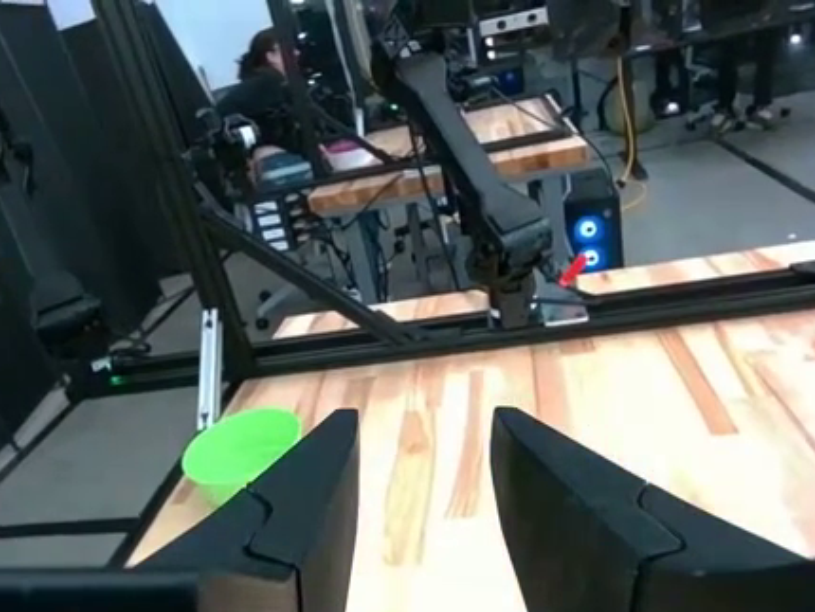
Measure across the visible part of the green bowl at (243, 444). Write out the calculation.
Actual size ≈ 11.4 cm
Edges: (195, 482), (285, 409)
Size in pixels = √((285 - 195)² + (482 - 409)²) = 116 px
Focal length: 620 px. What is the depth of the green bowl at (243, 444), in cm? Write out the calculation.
Distance = focal length × actual size / size in pixels = 620 × 11.4 / 116 = 60.9 cm
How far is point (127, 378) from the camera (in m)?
0.903
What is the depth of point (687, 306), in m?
0.720
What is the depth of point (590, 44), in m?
0.384
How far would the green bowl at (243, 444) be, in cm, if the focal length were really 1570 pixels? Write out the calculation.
Distance = focal length × actual size / size in pixels = 1570 × 11.4 / 116 = 154.3 cm
